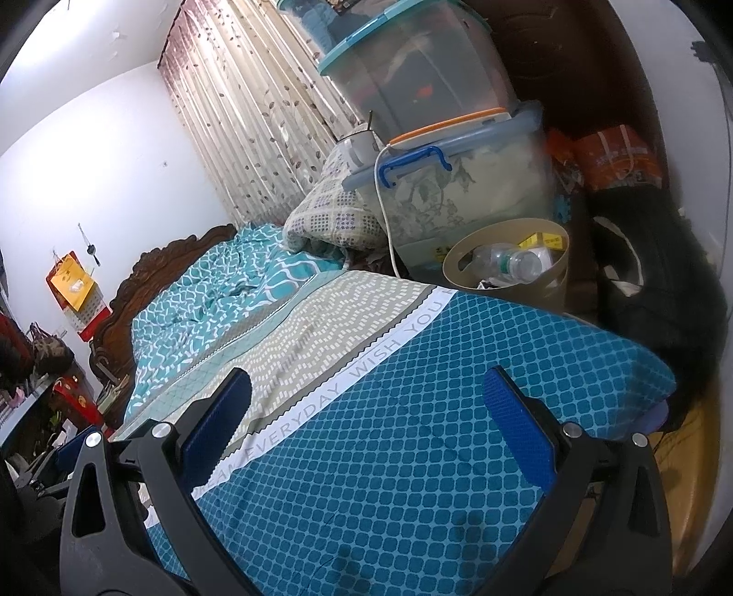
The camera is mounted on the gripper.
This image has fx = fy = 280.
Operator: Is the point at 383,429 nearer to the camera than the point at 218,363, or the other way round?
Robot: The point at 383,429.
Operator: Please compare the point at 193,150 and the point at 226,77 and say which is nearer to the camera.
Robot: The point at 226,77.
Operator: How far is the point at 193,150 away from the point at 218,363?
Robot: ~2.531 meters.
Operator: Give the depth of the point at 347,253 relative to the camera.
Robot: ~0.841 meters.
